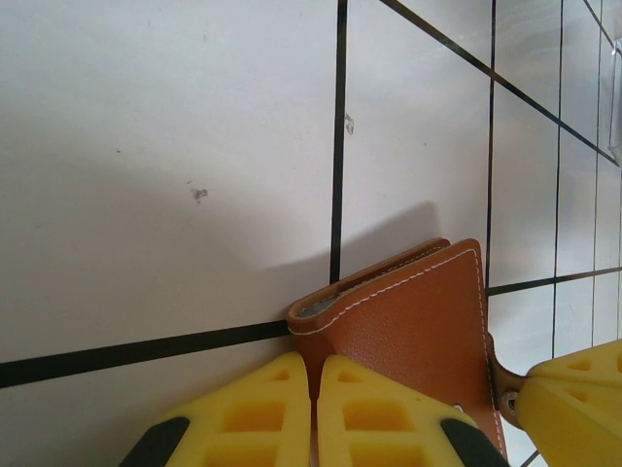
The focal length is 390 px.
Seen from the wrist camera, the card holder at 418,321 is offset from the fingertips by 29 mm right.
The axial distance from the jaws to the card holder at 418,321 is 18 mm.
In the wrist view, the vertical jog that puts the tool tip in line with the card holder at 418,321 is 2 mm up.
